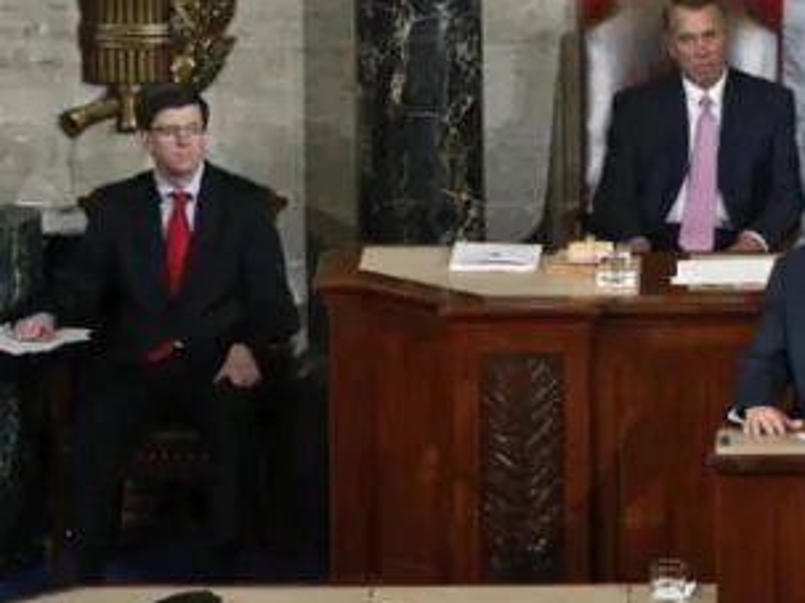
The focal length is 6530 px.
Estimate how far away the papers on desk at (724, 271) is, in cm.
1898.4
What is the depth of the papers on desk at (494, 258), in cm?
1948.4
